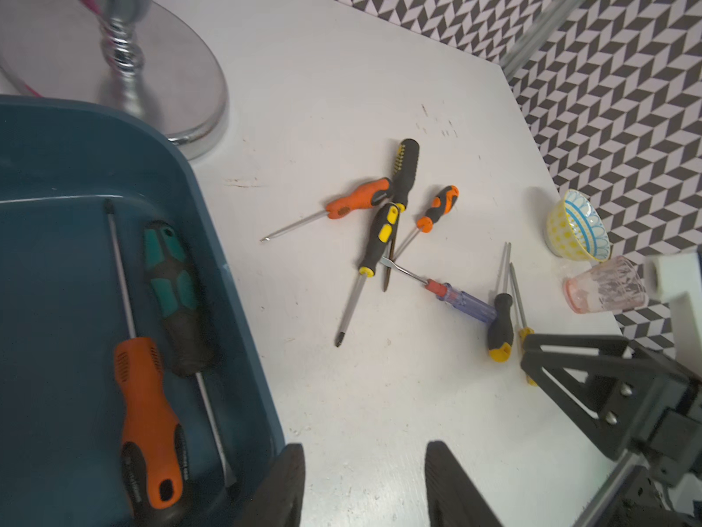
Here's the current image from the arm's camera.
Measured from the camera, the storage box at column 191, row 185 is 17.8 centimeters away.
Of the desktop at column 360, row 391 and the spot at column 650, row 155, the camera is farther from the spot at column 650, row 155.
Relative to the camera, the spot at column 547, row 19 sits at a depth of 61.4 centimeters.
